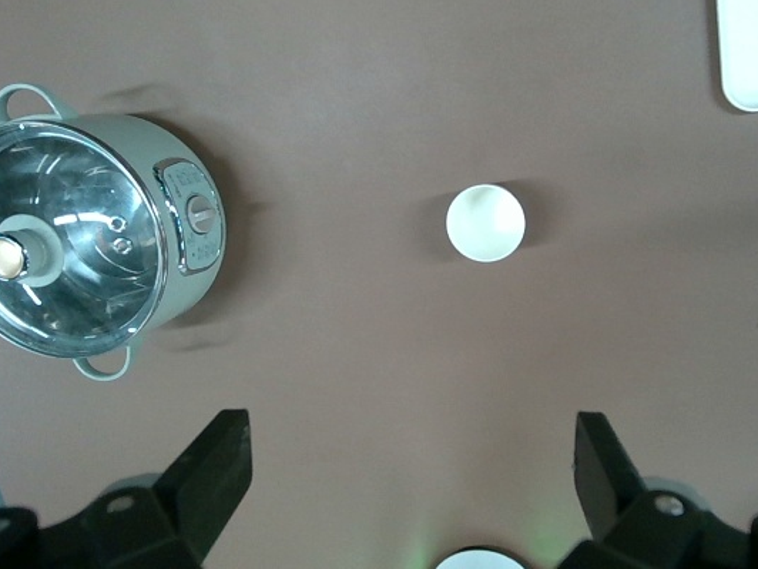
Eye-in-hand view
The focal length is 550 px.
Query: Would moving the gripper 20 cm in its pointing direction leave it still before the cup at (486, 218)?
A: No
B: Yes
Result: B
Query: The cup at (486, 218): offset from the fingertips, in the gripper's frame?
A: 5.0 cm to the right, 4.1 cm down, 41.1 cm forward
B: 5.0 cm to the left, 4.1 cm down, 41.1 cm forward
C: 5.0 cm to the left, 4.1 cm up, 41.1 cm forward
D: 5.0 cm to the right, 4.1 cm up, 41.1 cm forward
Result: D
